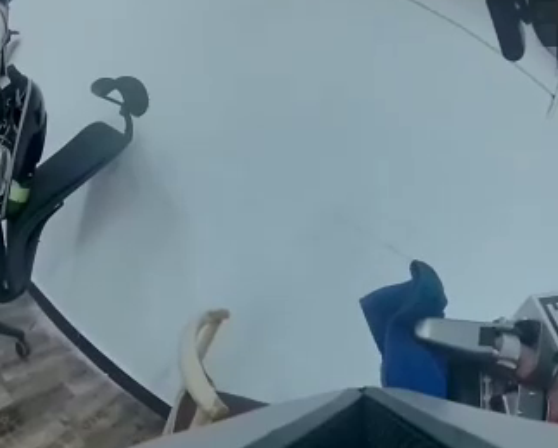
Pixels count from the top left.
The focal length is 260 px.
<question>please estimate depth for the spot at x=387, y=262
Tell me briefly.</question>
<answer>I'd say 849mm.</answer>
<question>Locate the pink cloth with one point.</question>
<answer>I don't see a pink cloth.</answer>
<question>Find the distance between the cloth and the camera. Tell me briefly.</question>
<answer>The camera is 200mm from the cloth.</answer>
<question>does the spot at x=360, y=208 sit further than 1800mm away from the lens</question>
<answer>No</answer>
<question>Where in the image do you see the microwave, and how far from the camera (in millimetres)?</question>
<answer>No microwave in view, so I can't say.</answer>
